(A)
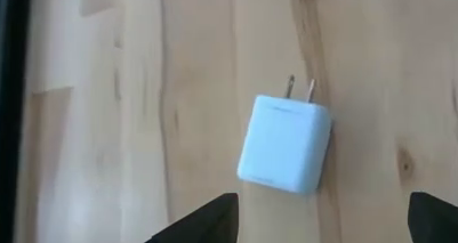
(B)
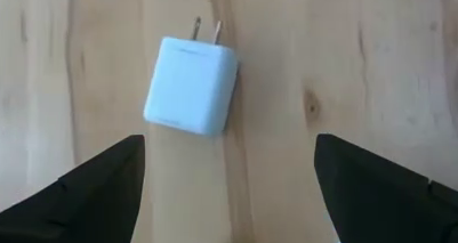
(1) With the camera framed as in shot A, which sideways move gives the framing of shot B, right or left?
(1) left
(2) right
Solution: 2
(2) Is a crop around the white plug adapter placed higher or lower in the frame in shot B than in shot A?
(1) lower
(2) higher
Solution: 2
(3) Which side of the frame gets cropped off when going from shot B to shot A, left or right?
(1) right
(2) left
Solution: 1
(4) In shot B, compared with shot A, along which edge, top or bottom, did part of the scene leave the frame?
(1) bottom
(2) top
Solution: 2
